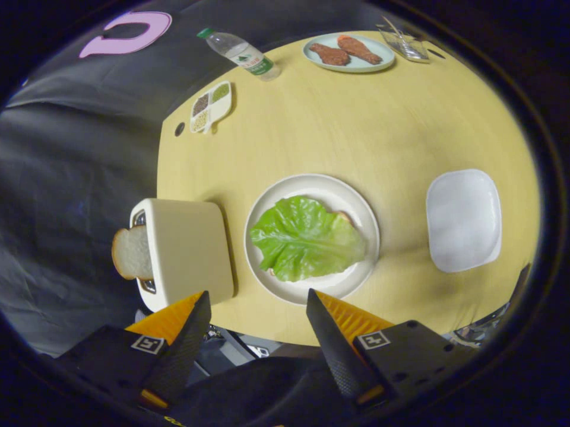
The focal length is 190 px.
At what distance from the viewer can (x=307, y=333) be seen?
0.30 metres

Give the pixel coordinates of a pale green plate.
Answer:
(355, 67)

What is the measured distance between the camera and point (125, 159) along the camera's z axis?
569 millimetres

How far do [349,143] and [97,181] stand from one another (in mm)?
852

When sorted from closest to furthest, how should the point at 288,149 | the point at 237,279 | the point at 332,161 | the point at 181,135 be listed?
the point at 332,161, the point at 288,149, the point at 237,279, the point at 181,135

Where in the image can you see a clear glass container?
[404,42]

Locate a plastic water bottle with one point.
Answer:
(238, 51)

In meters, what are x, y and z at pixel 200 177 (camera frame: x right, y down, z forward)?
(-0.209, -0.106, 0.451)

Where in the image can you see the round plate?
[358, 205]

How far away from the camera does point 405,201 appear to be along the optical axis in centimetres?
24.1

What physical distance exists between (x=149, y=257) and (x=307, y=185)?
0.28 metres

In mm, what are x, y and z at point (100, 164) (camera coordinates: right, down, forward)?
(-715, -241, 484)

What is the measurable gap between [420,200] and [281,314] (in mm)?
329

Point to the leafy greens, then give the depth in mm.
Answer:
[304, 238], 290 mm

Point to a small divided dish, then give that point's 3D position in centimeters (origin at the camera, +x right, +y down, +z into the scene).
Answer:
(211,107), at (-18.4, -32.8, 41.9)

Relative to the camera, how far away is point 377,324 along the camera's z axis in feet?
0.28

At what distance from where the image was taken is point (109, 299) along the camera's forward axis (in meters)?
0.46

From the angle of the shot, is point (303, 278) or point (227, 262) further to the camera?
point (227, 262)

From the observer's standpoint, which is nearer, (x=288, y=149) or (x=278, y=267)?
(x=278, y=267)

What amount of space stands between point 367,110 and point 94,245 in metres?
0.95

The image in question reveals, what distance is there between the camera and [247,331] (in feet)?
1.21

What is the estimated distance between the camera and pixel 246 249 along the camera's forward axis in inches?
12.67

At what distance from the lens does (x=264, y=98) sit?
1.184 feet
